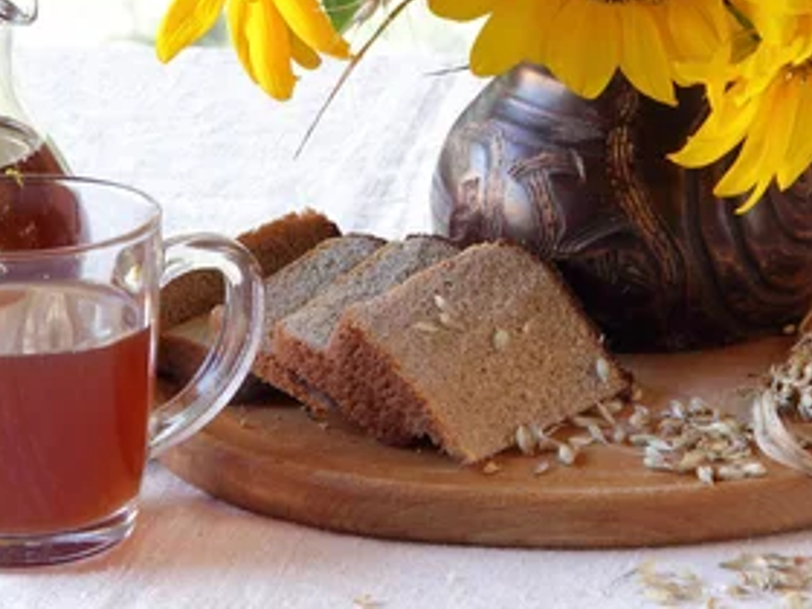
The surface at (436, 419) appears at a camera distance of 1.34 metres.
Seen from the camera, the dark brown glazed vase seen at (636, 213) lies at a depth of 1.43 metres.
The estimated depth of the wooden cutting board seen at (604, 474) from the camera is 1.33 metres.
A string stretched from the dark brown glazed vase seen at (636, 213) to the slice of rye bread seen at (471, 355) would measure 0.10 metres.
